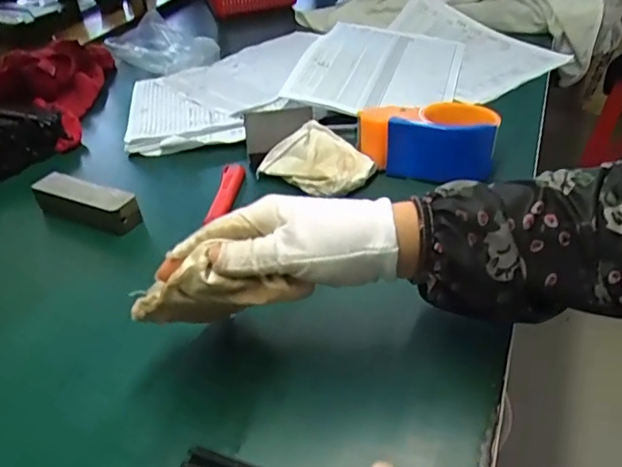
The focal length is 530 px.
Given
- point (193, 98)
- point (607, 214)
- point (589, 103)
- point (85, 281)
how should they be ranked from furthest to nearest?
point (589, 103)
point (193, 98)
point (85, 281)
point (607, 214)

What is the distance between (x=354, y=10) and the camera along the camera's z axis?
3.051ft

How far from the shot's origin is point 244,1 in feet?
3.561

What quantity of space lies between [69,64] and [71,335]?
410mm

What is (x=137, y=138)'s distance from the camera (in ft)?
2.125

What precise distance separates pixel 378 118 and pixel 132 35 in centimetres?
67.4

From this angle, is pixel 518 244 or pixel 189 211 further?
pixel 189 211

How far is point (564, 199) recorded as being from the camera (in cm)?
30.7

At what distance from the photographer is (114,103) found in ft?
2.792

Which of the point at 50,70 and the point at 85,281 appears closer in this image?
the point at 85,281

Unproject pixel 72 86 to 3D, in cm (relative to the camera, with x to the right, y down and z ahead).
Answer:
(-35.7, -22.0, 79.6)

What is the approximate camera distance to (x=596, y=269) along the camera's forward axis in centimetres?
30.4

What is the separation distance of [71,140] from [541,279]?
594 millimetres

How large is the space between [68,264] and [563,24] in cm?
82.6

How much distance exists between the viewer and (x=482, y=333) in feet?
1.209

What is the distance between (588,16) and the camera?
0.853m

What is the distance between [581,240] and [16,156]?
0.619 metres

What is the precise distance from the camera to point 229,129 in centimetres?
67.3

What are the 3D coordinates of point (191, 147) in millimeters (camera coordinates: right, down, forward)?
(-145, -105, 647)

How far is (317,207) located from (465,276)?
95mm

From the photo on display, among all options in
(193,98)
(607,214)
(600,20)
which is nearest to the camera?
(607,214)

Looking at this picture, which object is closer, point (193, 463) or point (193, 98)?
point (193, 463)

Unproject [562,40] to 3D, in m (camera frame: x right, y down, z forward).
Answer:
(0.411, -0.314, 0.866)
